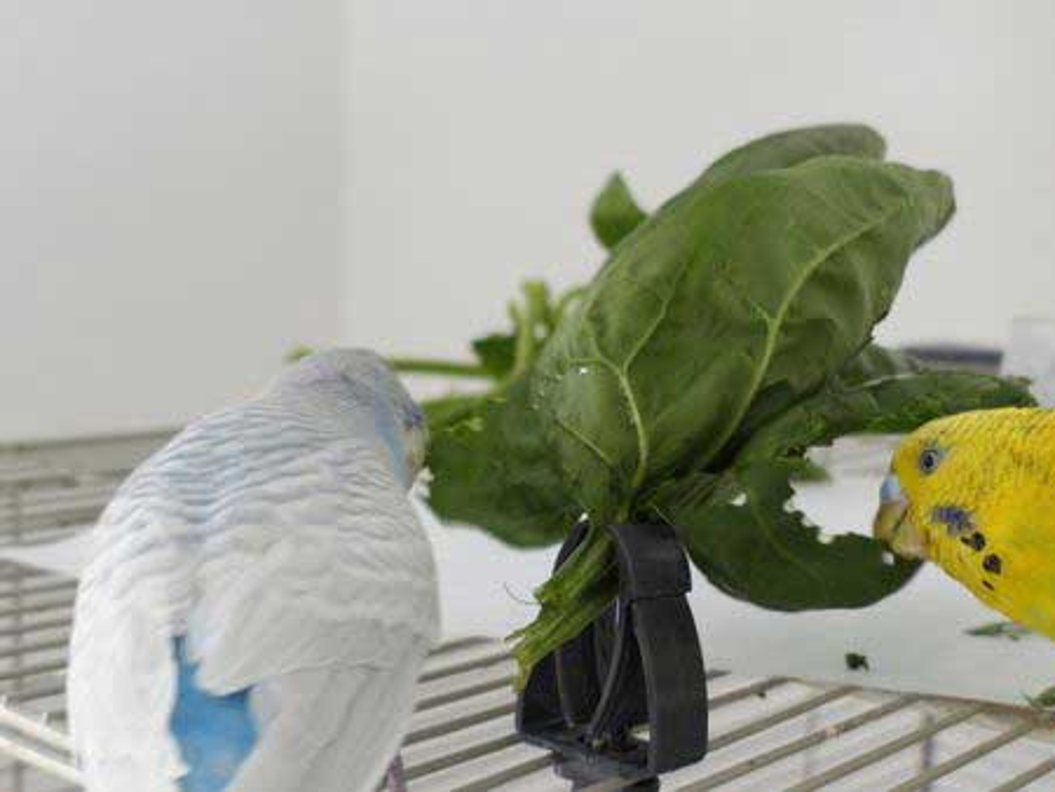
What's the z-distance of the spinach leaf at (727,317) from the camera? Spell it out.
=> Seventeen inches.
Compare the depth of point (763,528) and point (296,603); which is closer to the camera?
=> Point (296,603).
whats closer to the camera point (212,626) or the green stalk at (568,601)
=> Point (212,626).
Let me know whether the green leafy vegetable at (709,378) is farther from the camera than 41 inches. Return a boolean.
=> False
What's the range from the camera to point (716,359)? Spell it out.
=> Seventeen inches.
